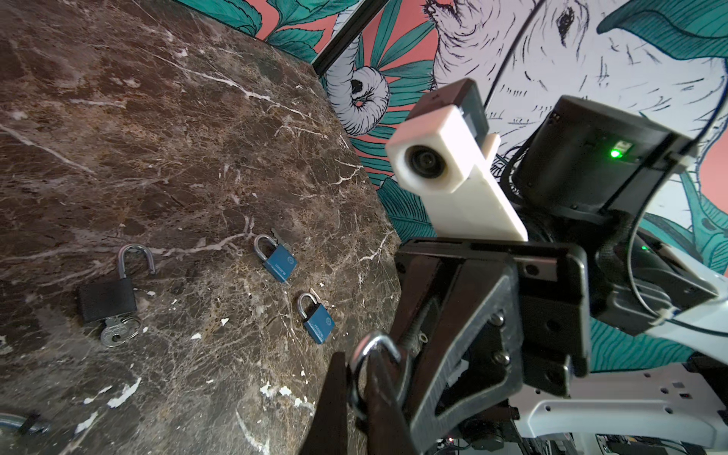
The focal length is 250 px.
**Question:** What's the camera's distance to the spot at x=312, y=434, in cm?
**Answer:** 6.0 centimeters, roughly.

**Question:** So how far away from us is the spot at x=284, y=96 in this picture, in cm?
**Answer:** About 52.7 centimeters.

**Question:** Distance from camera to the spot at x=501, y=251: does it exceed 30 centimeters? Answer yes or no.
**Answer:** No.

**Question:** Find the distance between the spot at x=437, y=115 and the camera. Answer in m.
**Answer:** Approximately 0.113 meters.

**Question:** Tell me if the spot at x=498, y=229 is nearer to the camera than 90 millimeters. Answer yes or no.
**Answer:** No.

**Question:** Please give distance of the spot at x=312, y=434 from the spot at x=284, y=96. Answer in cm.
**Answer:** It comes to 56.3 centimeters.

